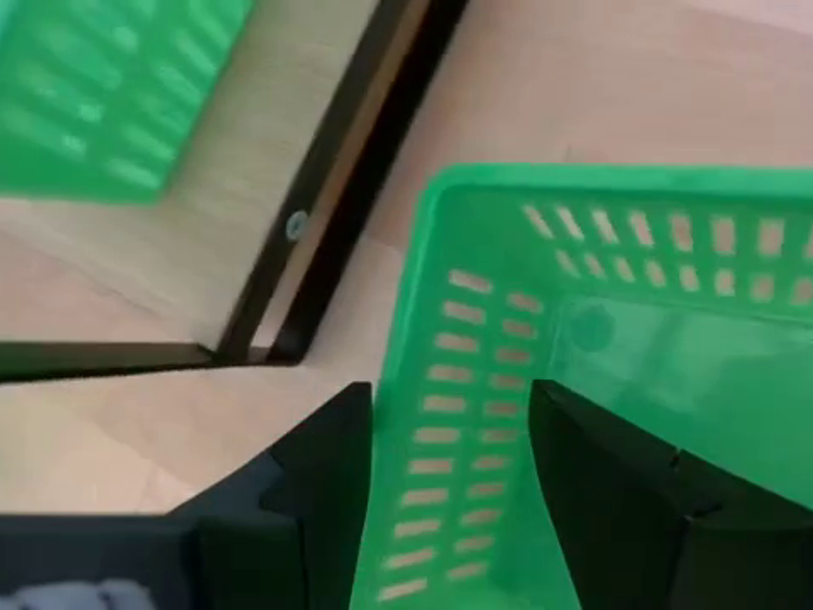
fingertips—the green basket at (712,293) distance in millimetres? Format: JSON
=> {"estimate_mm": 65}
